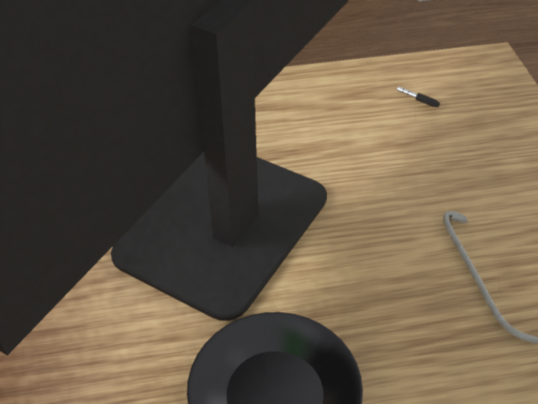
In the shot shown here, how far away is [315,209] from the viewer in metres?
0.805

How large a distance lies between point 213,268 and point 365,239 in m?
0.172

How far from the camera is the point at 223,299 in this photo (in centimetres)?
72.2

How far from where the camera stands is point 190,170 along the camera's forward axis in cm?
85.1

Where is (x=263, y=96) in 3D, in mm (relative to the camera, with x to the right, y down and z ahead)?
(-7, -144, 962)

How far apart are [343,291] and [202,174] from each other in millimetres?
228

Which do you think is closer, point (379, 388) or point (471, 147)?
point (379, 388)

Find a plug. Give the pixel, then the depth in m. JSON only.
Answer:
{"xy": [420, 98], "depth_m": 0.943}

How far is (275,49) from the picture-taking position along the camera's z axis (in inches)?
29.10

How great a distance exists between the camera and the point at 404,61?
1.014 metres

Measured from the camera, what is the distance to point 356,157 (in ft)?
2.879

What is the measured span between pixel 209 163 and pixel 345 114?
302mm

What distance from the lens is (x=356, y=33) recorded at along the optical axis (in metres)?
2.453

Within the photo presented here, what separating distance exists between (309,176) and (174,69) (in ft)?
1.013

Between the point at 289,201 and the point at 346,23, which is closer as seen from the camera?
the point at 289,201

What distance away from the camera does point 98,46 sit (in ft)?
1.614

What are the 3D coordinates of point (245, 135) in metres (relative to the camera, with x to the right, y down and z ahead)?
(-0.023, -0.064, 0.691)

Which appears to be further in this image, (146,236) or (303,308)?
(146,236)
